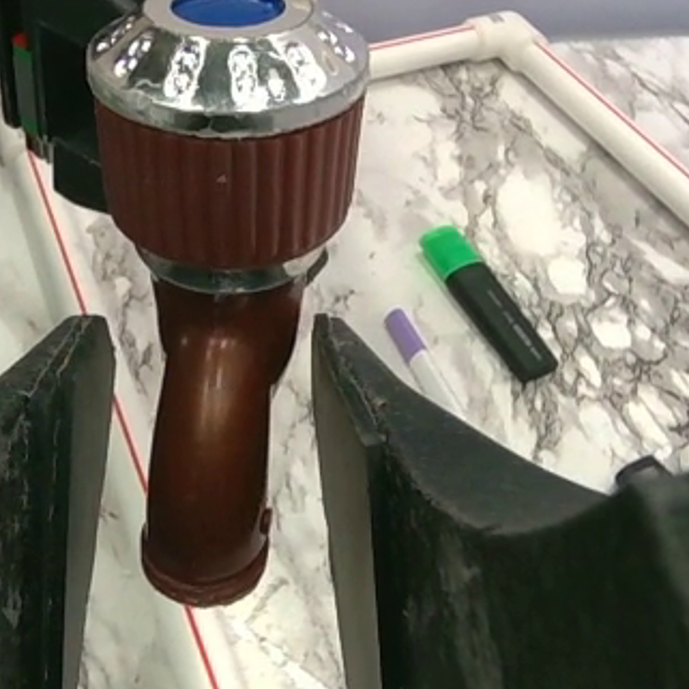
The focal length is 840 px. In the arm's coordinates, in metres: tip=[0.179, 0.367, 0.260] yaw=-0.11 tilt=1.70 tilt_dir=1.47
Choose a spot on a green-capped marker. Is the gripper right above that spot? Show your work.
Green-capped marker: at (451, 256)
Spot straight below the gripper: (207, 339)
Offset right in the image: about 0.139 m
Offset up in the image: about 0.251 m
Image right, in the arm's axes = (cos(yaw), sin(yaw)) = (cos(-0.11), sin(-0.11)) = (0.994, -0.110)
Image up, in the arm's axes = (-sin(yaw), cos(yaw)) = (0.110, 0.994)
Move = offset right * image right + offset up * image up = 0.139 * (0.994, -0.110) + 0.251 * (0.110, 0.994) = (0.166, 0.234) m
New position = tip + move = (0.179, 0.367) + (0.166, 0.234) = (0.345, 0.601) m
Distance to move = sqrt(0.166^2 + 0.234^2) = 0.287 m
Lined up (within 0.02 m)? 0.287 >= 0.02, so no
